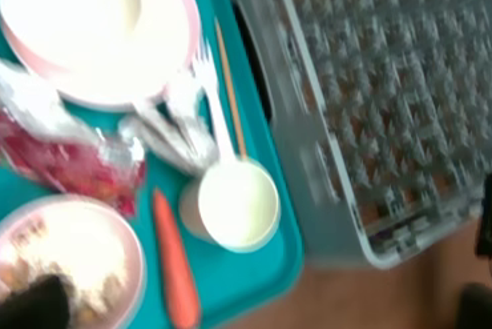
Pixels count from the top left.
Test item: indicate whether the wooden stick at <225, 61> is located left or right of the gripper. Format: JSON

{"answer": "left"}

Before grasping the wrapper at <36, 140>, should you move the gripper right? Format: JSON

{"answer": false}

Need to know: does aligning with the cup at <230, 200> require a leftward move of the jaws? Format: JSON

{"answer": true}

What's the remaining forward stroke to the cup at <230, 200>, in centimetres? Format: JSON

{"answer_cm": 24.6}

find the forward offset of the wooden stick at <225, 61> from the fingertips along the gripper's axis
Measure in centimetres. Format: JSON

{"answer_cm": 40.1}

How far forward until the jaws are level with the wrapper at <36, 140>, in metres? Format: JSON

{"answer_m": 0.249}

